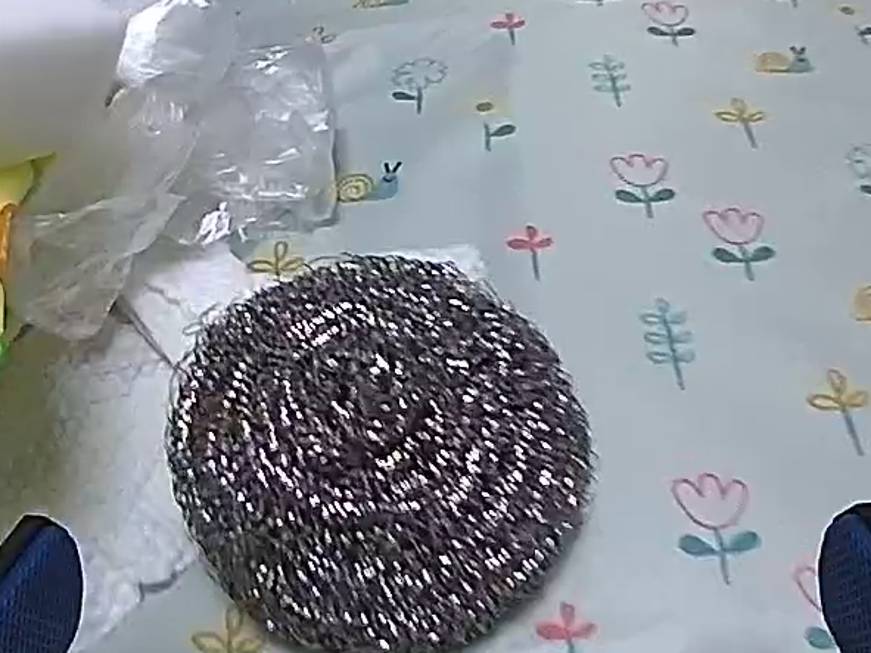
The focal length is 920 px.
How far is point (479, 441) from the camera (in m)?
0.152
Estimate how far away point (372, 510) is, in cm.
14.5
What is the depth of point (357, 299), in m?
0.165
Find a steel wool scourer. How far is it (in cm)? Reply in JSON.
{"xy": [378, 445], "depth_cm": 14.9}
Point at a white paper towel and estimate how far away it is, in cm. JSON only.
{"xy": [98, 460], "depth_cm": 18.7}
